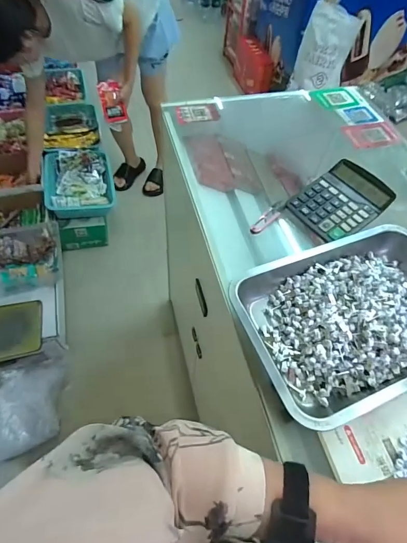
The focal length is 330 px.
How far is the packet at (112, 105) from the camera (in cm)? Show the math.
Edges: (107, 80), (118, 123)
True span ~ 17.4 cm
Span in pixels = sqrt((118 - 107)**2 + (123 - 80)**2) = 44 px
Depth = focal length * true span / span in pixels = 330 * 17.4 / 44 = 130.5 cm
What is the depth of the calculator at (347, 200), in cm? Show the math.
Edges: (307, 229), (376, 176)
True span ~ 14.8 cm
Span in pixels = sqrt((376 - 307)**2 + (229 - 176)**2) = 87 px
Depth = focal length * true span / span in pixels = 330 * 14.8 / 87 = 56.1 cm
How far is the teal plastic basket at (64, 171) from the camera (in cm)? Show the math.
Edges: (42, 184), (113, 184)
True span ~ 33.1 cm
Span in pixels = 113 - 42 = 71 px
Depth = focal length * true span / span in pixels = 330 * 33.1 / 71 = 153.8 cm
